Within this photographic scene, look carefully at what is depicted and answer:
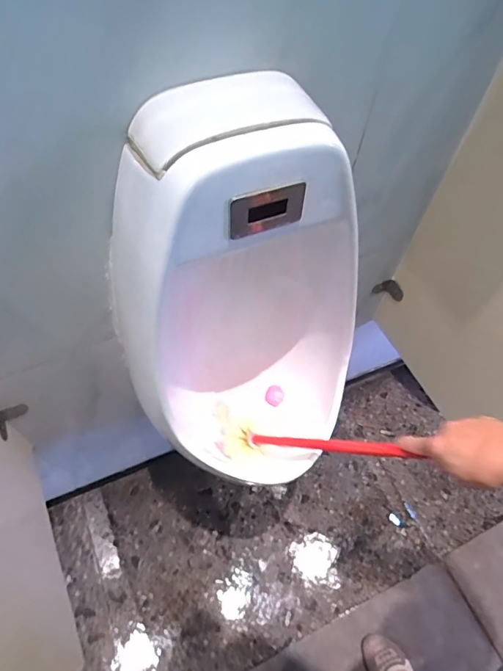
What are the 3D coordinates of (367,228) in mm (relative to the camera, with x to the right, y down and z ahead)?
(192, -176, 742)

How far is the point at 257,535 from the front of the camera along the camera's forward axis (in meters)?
1.132

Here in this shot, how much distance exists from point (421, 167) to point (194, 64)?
1.230ft

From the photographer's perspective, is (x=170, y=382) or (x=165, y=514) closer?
(x=170, y=382)

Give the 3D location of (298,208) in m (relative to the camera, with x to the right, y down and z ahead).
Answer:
(0.047, -0.128, 0.454)

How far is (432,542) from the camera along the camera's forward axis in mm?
1138

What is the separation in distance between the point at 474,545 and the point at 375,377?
0.497 meters

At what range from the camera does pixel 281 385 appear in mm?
816

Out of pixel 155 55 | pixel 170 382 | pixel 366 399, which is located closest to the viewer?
pixel 155 55

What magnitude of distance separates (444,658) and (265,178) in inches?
45.17

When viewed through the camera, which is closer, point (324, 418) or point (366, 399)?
point (324, 418)

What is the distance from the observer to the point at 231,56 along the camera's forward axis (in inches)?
22.35

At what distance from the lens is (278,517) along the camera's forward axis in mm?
1154

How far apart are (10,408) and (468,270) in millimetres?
812

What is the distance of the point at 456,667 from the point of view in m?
1.013

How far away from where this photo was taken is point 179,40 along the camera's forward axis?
21.21 inches

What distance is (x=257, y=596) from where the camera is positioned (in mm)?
1063

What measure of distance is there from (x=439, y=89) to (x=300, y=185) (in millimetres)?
332

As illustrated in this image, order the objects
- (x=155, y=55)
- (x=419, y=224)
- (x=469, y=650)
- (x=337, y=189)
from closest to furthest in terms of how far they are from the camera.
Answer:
1. (x=337, y=189)
2. (x=155, y=55)
3. (x=419, y=224)
4. (x=469, y=650)

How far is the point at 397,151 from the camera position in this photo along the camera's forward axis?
2.210 ft

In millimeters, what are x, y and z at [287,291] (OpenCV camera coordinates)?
(50, -62, 629)

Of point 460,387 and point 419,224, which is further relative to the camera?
point 460,387

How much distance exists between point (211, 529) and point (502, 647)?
71.6cm
